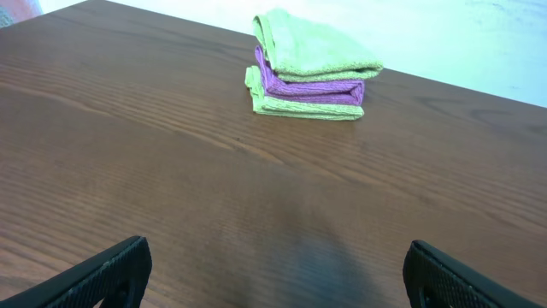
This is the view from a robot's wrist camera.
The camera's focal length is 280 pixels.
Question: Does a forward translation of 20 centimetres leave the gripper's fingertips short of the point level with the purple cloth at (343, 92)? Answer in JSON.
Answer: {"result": true}

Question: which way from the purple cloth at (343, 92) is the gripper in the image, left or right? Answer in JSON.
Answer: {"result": "left"}

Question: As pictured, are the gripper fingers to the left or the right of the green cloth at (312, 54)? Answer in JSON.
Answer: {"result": "left"}

